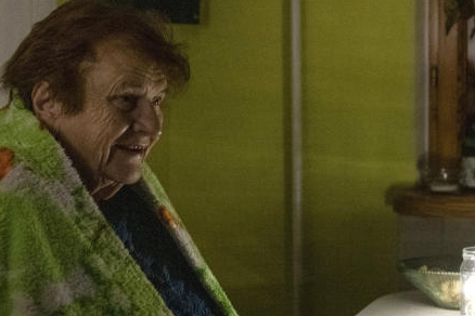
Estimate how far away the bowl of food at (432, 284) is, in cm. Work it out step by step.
Endpoints: (399, 269), (459, 269)
Real span ~ 11.5 cm
Span in the image = 459 - 399 = 60 px
Focal length ~ 1160 px
Depth = focal length * real span / span in the image = 1160 * 11.5 / 60 = 222.3 cm
